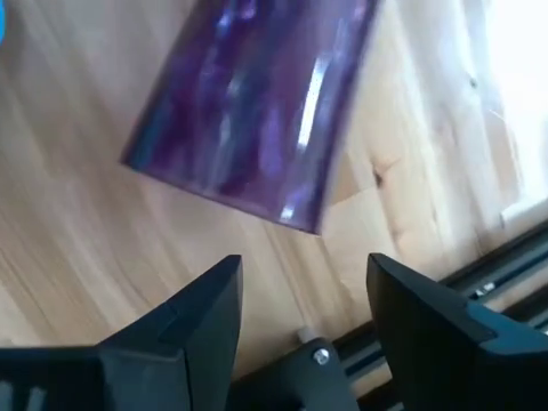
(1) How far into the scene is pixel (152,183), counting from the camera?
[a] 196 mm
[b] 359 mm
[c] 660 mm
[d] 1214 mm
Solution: [a] 196 mm
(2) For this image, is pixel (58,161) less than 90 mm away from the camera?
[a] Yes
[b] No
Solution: [b] No
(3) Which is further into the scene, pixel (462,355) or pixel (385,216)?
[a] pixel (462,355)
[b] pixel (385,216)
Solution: [b] pixel (385,216)
